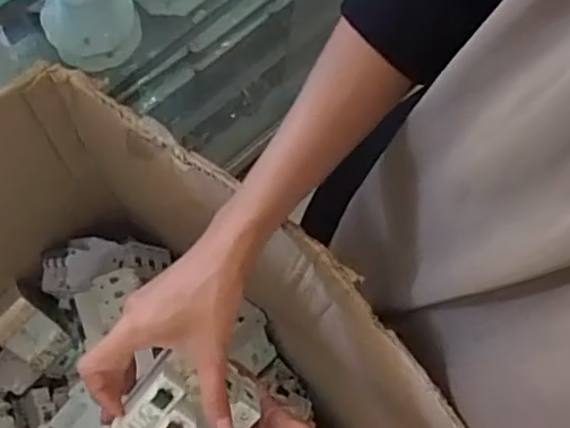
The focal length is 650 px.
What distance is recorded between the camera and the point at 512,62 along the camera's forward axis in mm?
281

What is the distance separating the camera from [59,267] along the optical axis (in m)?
0.661

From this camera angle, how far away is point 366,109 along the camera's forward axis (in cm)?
38.8

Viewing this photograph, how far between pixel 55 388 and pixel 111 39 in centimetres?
41.1

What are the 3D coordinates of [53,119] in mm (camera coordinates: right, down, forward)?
(-181, -72, 494)

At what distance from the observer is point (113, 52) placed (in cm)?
77.2

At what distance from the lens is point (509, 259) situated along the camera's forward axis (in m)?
0.296

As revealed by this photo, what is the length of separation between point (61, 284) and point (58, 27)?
30.7 centimetres

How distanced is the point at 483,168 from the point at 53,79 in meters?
0.297

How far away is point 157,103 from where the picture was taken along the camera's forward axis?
1.012 metres

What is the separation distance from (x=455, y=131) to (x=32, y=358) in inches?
20.77

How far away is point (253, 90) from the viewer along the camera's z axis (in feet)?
4.021

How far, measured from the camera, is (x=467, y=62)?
1.040 feet

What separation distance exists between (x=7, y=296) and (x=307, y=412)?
0.353m

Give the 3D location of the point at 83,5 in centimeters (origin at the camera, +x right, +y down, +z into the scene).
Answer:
(-23.1, -23.4, 73.1)

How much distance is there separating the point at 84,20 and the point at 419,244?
52.3 cm

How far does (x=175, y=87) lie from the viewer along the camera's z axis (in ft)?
3.348

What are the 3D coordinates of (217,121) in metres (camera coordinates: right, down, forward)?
(-0.133, -0.171, 1.232)
